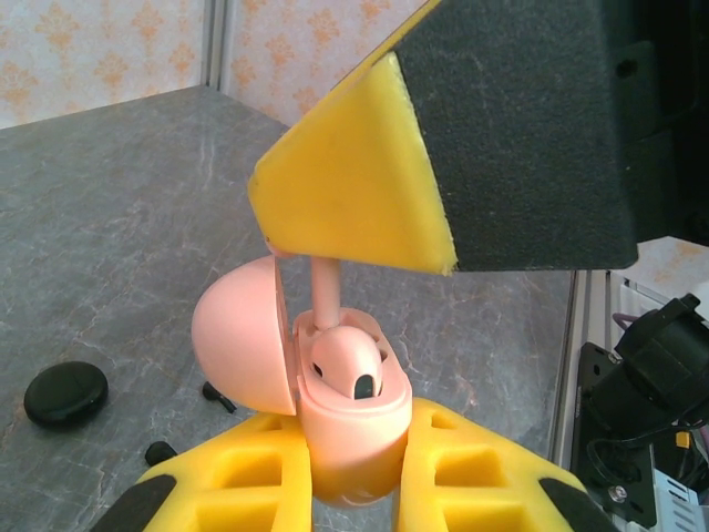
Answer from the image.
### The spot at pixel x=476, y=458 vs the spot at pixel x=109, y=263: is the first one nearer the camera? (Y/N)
Y

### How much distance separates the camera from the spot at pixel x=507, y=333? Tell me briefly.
Close to 19.6 inches.

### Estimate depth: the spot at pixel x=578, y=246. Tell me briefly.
Looks like 2.8 inches.

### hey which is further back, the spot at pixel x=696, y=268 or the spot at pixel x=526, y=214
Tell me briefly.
The spot at pixel x=696, y=268, by depth.

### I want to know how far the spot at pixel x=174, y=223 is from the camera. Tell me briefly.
Somewhere near 19.0 inches.

